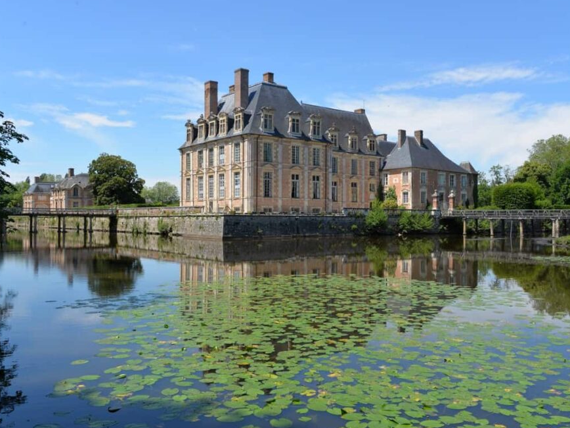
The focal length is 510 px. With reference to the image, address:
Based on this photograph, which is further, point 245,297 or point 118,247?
point 118,247

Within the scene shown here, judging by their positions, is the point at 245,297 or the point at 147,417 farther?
the point at 245,297

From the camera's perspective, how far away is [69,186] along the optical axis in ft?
241

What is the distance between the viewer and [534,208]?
160 feet

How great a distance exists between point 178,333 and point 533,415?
498 cm

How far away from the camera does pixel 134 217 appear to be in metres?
41.2

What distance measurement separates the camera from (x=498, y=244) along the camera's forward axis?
3156cm

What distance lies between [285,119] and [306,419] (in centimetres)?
3461

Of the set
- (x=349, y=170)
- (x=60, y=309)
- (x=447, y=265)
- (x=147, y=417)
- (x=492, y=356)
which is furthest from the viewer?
(x=349, y=170)

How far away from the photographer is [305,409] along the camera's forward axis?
16.0 ft

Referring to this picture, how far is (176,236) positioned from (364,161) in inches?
728

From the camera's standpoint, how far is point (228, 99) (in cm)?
4014

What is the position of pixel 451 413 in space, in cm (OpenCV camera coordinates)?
(157, 189, 480)

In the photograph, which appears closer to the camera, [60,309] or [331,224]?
[60,309]

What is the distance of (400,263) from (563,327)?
1085cm

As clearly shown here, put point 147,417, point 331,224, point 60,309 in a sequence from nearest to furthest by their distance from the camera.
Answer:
point 147,417 → point 60,309 → point 331,224

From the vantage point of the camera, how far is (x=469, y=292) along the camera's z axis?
40.1ft

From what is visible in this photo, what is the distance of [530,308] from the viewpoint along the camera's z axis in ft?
33.4

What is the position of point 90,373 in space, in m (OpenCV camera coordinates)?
(-2.32, 1.90, 6.05)

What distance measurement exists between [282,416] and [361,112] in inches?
1772

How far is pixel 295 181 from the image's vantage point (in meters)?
38.3

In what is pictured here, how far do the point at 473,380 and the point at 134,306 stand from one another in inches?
270

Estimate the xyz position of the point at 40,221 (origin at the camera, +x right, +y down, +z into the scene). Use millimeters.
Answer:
(-27707, 811, 57430)
